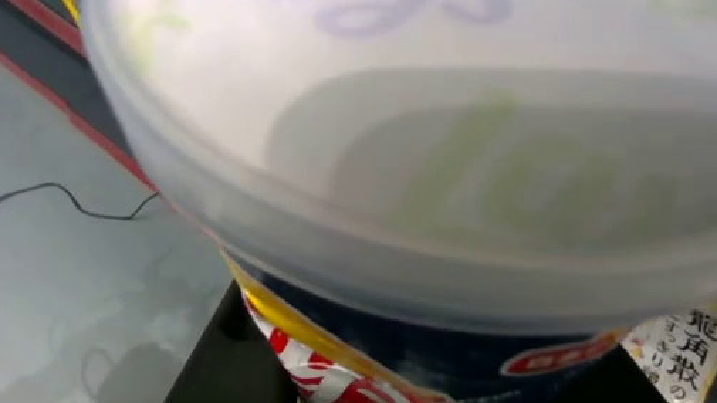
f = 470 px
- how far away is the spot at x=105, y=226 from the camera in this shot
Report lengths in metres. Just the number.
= 1.27
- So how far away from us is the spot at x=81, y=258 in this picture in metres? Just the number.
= 1.23
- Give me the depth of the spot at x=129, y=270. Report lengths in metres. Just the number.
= 1.21
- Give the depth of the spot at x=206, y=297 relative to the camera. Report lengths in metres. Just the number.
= 1.18
